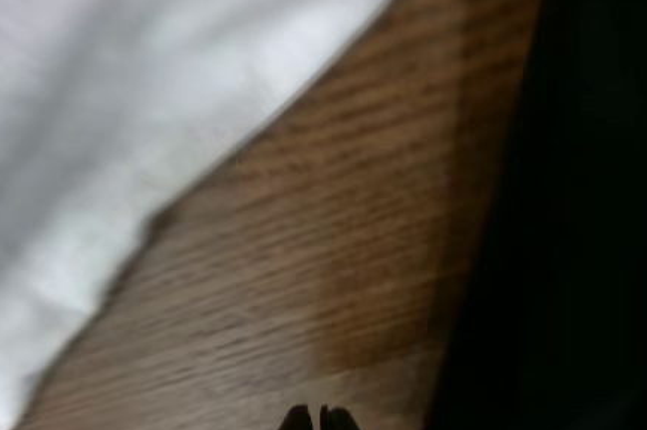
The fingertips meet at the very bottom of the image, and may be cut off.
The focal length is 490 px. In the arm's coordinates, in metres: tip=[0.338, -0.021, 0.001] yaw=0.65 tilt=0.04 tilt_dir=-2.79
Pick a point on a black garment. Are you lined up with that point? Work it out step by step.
Black garment: pixel (622, 408)
Going straight down, the gripper lands at: (328, 393)
Gap right in the image ≈ 0.060 m
Gap up in the image ≈ 0.002 m
Image right, in the arm's axes = (cos(yaw), sin(yaw)) = (cos(0.65), sin(0.65)) = (0.796, 0.605)
Image up, in the arm's axes = (-sin(yaw), cos(yaw)) = (-0.605, 0.796)
Move = gap right × image right + gap up × image up = 0.060 × (0.796, 0.605) + 0.002 × (-0.605, 0.796) = (0.047, 0.038) m
New position = tip + move = (0.338, -0.021) + (0.047, 0.038) = (0.385, 0.017) m
Length of the move = √(0.047² + 0.038²) = 0.060 m
Lined up (within 0.02 m)? 0.060 ≥ 0.02, so no
